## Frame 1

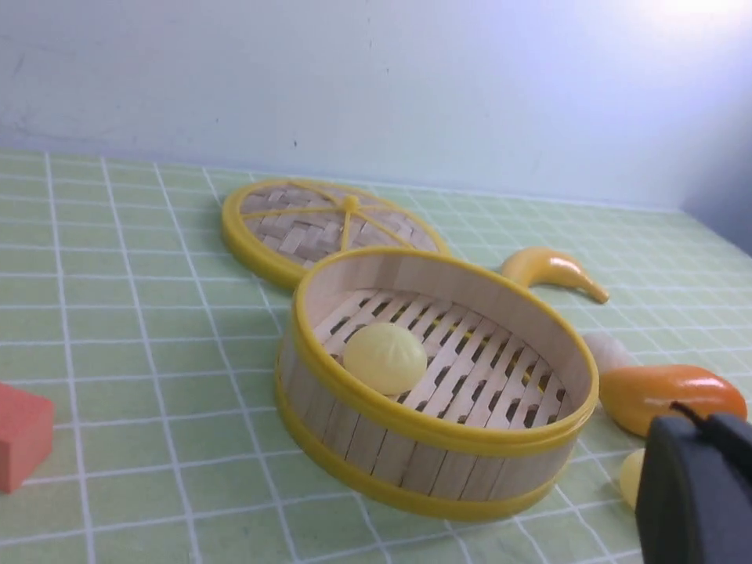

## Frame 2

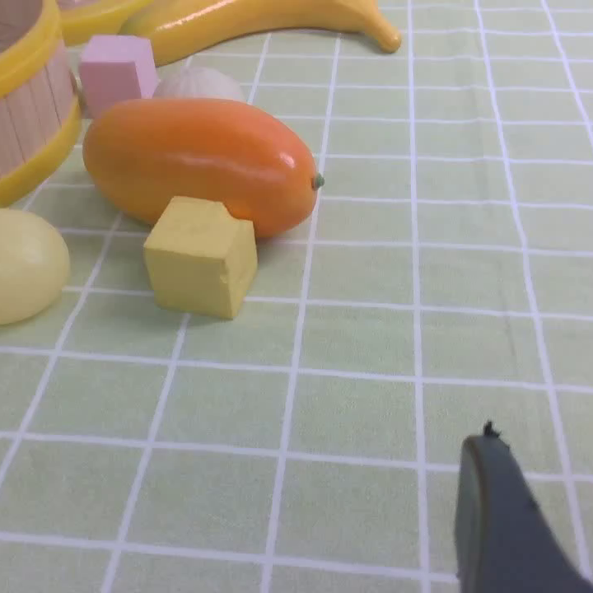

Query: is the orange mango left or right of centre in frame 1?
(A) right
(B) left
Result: A
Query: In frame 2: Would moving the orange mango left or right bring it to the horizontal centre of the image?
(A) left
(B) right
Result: B
